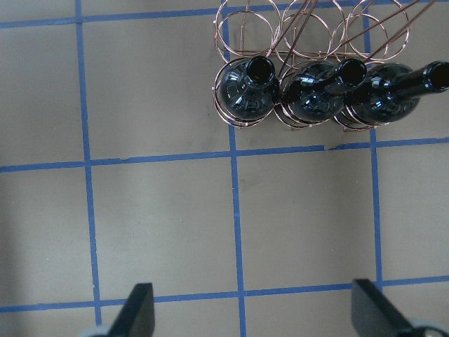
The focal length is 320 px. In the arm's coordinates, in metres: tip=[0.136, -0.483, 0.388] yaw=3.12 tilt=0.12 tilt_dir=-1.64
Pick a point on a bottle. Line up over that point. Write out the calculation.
Bottle: at (390, 91)
Where the gripper would land: (233, 209)
Offset right in the image ≈ 0.178 m
Offset up in the image ≈ 0.150 m
Image right, in the arm's axes = (cos(yaw), sin(yaw)) = (cos(3.12), sin(3.12)) = (-1.000, 0.022)
Image up, in the arm's axes = (-sin(yaw), cos(yaw)) = (-0.022, -1.000)
Move = offset right × image right + offset up × image up = 0.178 × (-1.000, 0.022) + 0.150 × (-0.022, -1.000) = (-0.181, -0.146) m
Target = tip + move = (0.136, -0.483) + (-0.181, -0.146) = (-0.045, -0.629) m
Length of the move = √((-0.181)² + (-0.146)²) = 0.233 m
Already lined up (within 0.02 m)? 0.233 ≥ 0.02, so no
